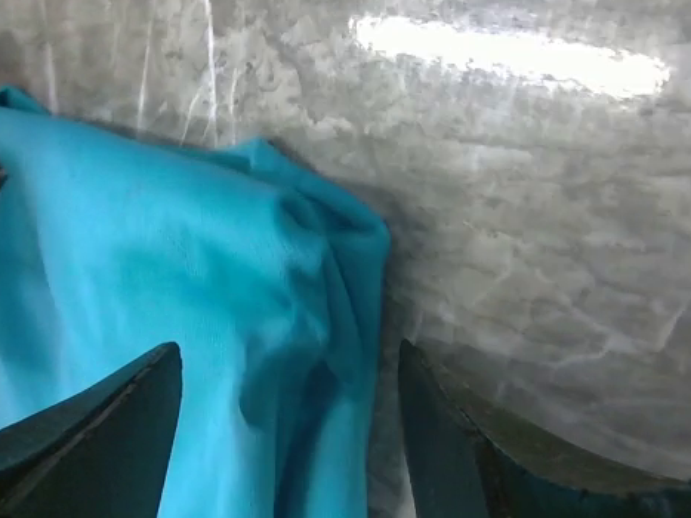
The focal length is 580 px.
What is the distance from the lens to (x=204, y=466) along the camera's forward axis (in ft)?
0.527

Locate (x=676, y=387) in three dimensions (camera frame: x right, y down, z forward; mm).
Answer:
(64, 25, 114)

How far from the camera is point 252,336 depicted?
14.3 cm

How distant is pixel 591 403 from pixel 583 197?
0.144 ft

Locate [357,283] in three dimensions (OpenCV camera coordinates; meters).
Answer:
(0.003, 0.006, 0.144)

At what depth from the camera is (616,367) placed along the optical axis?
0.120m

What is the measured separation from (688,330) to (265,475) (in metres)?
0.103

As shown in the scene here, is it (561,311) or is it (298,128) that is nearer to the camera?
(561,311)

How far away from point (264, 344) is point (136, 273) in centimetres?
5.5

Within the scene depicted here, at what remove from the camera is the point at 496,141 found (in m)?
0.124

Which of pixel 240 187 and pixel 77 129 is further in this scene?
pixel 77 129

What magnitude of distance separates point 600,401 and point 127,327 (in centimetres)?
13.6

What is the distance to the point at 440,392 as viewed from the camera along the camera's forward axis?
106 millimetres

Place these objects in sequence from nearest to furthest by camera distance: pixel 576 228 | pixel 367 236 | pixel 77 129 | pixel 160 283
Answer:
pixel 576 228 → pixel 367 236 → pixel 160 283 → pixel 77 129

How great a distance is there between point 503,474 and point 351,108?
98 millimetres

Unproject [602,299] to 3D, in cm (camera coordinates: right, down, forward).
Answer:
(5.1, 0.8, 11.9)

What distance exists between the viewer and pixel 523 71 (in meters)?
0.118

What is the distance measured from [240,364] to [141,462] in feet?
0.133

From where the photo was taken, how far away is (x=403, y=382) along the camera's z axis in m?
0.141

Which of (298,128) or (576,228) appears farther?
(298,128)

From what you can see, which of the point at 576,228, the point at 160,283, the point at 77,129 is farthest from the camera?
the point at 77,129

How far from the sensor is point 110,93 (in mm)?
203

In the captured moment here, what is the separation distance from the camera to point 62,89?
0.724ft
